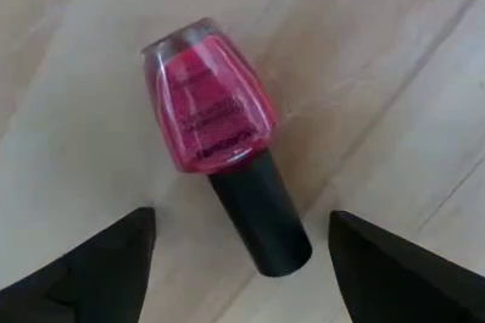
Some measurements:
1. the black cap, width
(in m)
about 0.014 meters
2. Where along the depth axis is the black cap, counting from the camera (m)?
about 0.084 meters
